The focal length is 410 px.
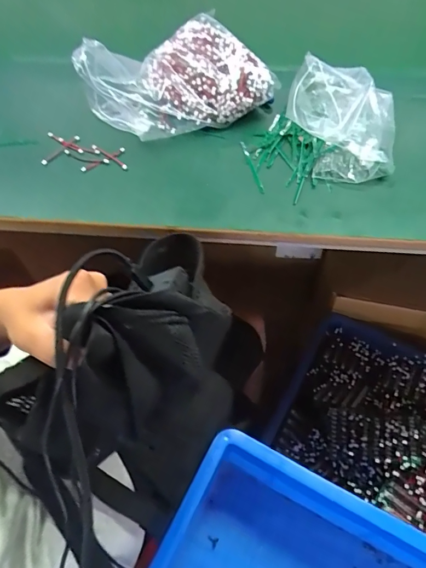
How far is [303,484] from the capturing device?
0.514m

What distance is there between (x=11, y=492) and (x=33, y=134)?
40.6 cm

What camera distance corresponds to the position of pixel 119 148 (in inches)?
19.60

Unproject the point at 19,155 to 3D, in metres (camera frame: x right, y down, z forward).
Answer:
(-0.242, -0.161, 0.511)

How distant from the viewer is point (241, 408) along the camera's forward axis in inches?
24.58

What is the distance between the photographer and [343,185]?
0.460 meters

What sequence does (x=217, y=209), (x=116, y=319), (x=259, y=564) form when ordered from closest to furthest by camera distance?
(x=116, y=319)
(x=217, y=209)
(x=259, y=564)

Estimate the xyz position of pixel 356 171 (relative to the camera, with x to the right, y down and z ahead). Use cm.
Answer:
(16.3, -12.8, 46.4)

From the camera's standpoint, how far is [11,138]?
512mm

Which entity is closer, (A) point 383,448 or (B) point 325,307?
(A) point 383,448

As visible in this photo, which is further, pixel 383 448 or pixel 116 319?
pixel 383 448

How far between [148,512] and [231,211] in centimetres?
34.2

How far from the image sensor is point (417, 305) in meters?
0.756

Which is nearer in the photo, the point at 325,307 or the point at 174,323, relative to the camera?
the point at 174,323

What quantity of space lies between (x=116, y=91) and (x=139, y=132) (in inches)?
2.19

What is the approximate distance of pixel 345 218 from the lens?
431mm

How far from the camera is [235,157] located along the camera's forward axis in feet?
1.620

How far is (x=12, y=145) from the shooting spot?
507 mm

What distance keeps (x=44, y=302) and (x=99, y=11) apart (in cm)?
75.0

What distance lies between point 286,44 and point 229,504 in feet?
3.760

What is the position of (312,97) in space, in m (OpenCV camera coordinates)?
(0.124, -0.232, 0.509)

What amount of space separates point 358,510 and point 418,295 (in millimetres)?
403

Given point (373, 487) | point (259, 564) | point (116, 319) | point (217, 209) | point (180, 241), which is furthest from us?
point (373, 487)
